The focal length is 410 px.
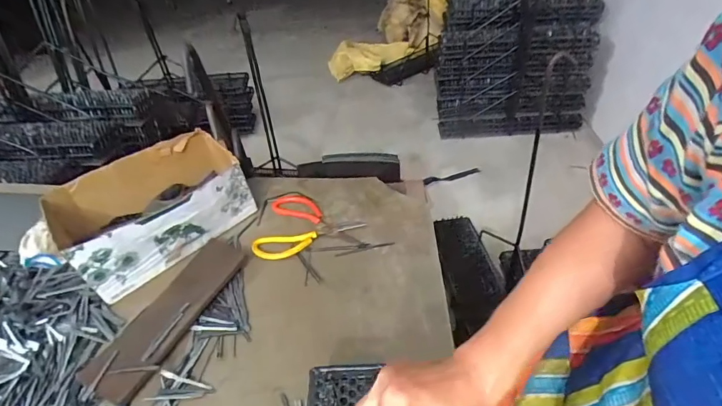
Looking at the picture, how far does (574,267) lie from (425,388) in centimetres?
16.9

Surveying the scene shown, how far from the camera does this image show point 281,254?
656 millimetres

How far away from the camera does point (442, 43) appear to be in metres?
1.526

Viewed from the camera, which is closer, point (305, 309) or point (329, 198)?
point (305, 309)

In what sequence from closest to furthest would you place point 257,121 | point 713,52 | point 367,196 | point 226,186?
point 713,52
point 226,186
point 367,196
point 257,121

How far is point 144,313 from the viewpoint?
0.597 metres

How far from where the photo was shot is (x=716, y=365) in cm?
21.0

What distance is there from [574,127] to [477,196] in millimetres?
554

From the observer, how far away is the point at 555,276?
0.362 meters

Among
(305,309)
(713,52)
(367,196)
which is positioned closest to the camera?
(713,52)

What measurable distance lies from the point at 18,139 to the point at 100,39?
2.974ft

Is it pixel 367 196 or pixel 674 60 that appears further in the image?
pixel 674 60

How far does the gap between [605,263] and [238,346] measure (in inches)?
17.43

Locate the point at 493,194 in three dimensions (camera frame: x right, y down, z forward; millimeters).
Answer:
(484, -30, 1483)

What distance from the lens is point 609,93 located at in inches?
56.64

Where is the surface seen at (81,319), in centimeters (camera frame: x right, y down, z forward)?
(-41.2, 17.1, 59.7)

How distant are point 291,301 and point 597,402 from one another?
1.277 feet

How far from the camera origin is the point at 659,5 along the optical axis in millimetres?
1270

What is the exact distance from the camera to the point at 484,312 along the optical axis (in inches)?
42.18

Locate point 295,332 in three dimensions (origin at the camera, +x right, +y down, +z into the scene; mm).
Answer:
(-89, 176, 552)

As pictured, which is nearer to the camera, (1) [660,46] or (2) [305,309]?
(2) [305,309]

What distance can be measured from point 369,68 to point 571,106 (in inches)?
42.94

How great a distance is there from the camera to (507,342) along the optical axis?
0.345 m
